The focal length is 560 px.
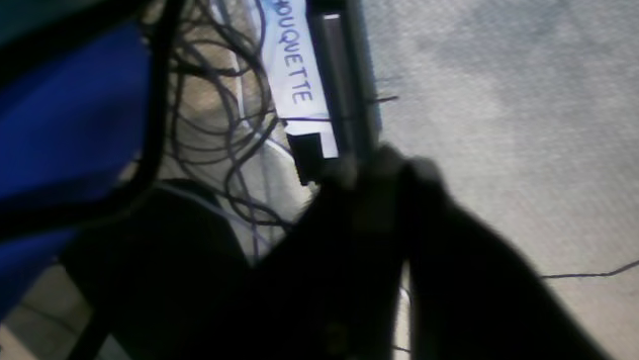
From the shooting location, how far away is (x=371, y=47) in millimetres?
621

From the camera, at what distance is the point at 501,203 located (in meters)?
0.705

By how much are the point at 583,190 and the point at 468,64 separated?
23.3cm

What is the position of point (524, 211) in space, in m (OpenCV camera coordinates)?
(0.273, 0.042, 0.707)

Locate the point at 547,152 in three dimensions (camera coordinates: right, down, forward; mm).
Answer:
(282, -34, 660)

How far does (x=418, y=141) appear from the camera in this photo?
67.3 centimetres

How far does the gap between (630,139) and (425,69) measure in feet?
0.876

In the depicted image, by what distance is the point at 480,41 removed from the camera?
602 millimetres

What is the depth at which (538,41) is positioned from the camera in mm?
594

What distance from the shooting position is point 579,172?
667mm

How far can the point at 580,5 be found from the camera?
568 mm

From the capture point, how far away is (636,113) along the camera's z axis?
0.620 meters

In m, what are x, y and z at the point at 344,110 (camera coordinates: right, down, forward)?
(0.030, -0.075, 0.621)

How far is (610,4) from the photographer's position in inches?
22.21
